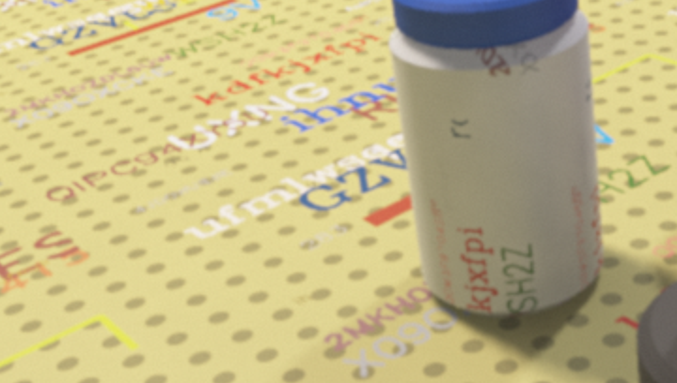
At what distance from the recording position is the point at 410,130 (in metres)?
0.38

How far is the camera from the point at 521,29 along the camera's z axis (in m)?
0.34

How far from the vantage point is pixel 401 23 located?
14.30 inches

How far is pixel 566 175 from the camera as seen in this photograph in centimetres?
37.1

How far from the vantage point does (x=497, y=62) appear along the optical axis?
0.35 meters

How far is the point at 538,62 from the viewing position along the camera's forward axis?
13.73 inches

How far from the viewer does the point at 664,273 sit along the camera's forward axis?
404 millimetres
